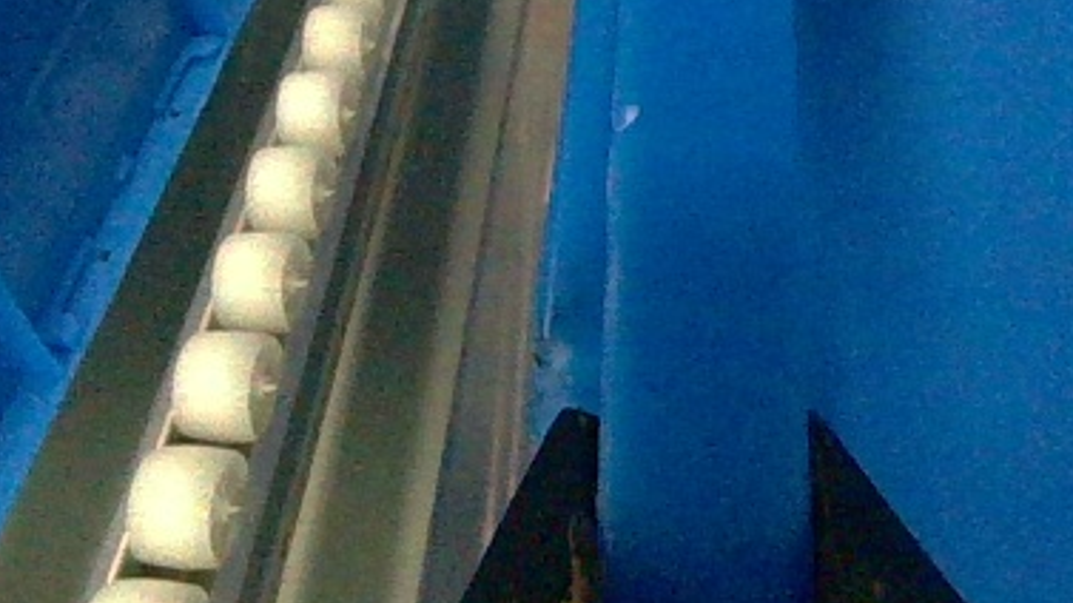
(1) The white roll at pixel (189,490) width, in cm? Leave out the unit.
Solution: 2.7
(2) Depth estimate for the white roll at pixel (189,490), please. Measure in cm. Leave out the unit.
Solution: 29.3
